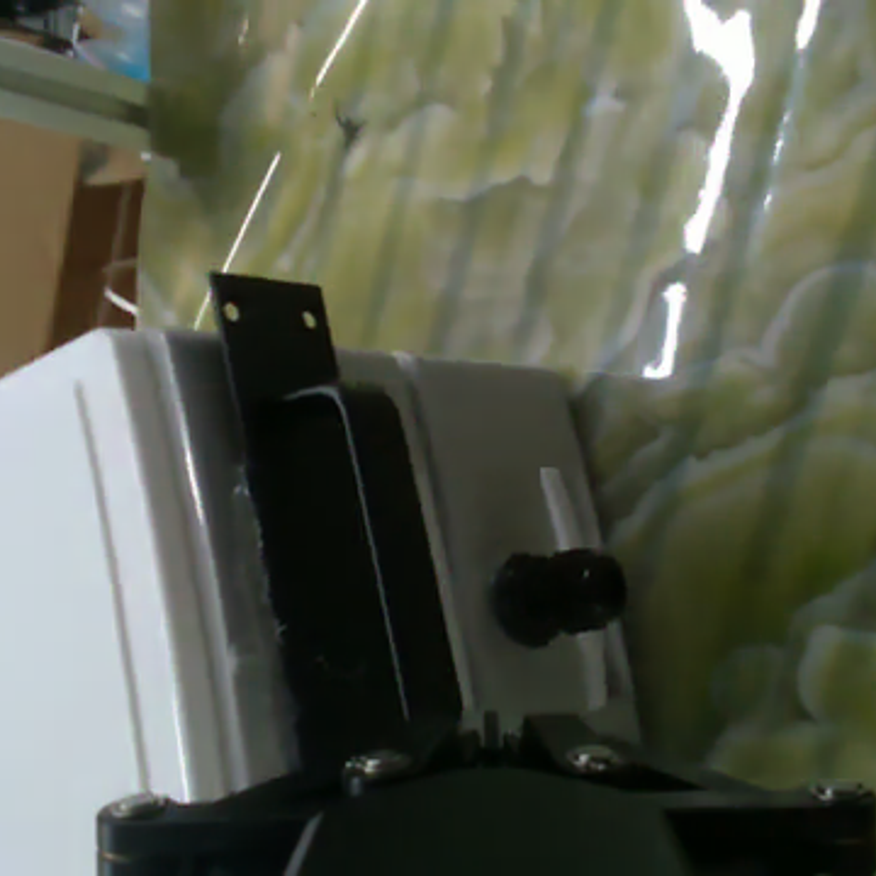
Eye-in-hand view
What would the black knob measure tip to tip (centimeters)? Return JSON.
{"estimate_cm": 4.0}
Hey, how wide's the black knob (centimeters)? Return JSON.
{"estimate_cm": 2.3}
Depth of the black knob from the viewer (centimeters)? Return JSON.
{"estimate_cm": 32.9}
